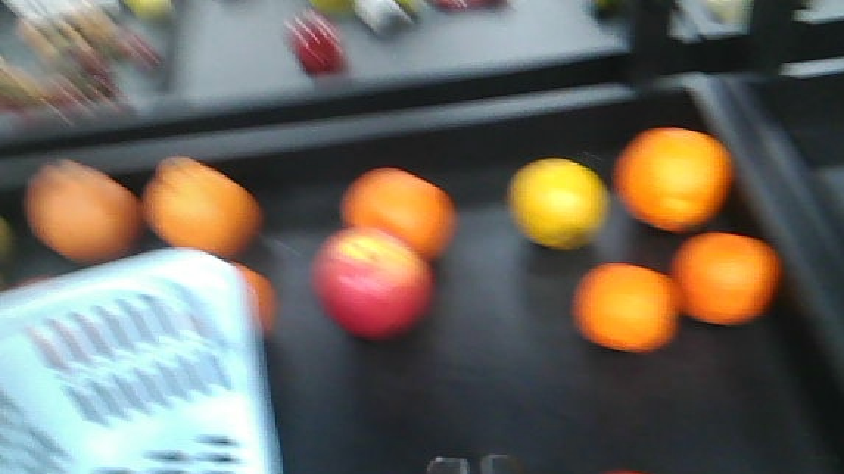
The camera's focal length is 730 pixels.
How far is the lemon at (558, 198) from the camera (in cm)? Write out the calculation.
Actual size ≈ 8.5 cm
Opposite edges: (558, 158), (558, 248)
Apparent size = 248 - 158 = 90 px
Depth = focal length · actual size / apparent size = 730 · 8.5 / 90 = 68.9 cm
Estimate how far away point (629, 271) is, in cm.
59.4
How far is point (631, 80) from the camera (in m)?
0.803
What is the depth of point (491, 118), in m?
0.788
